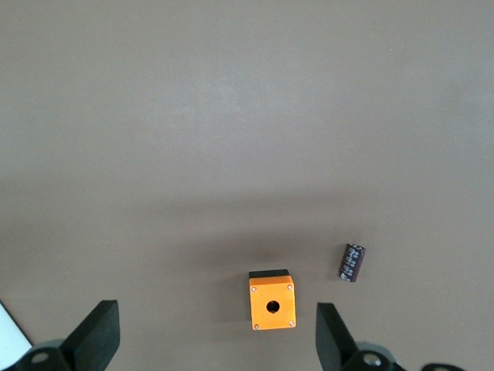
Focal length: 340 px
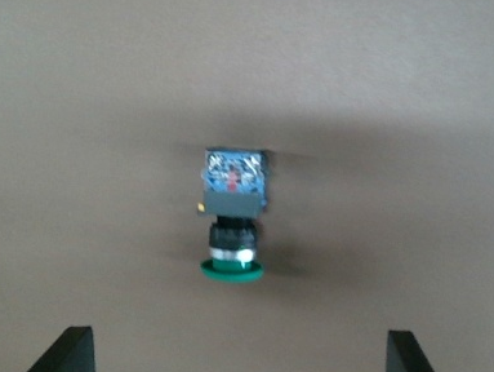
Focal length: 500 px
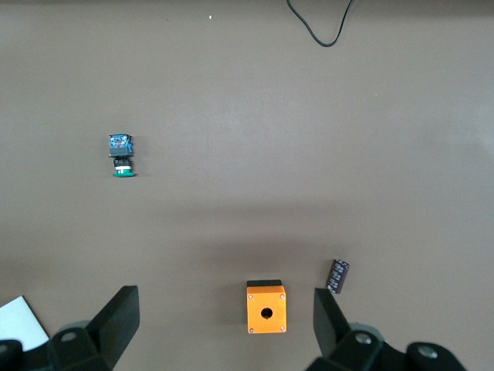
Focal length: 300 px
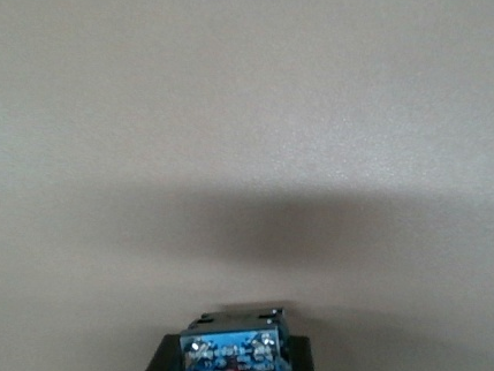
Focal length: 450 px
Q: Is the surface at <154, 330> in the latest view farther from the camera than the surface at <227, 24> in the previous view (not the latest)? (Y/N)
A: N
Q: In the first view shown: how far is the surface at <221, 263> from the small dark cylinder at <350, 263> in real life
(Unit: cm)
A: 22.5
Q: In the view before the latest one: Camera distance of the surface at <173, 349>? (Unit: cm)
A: 62.1
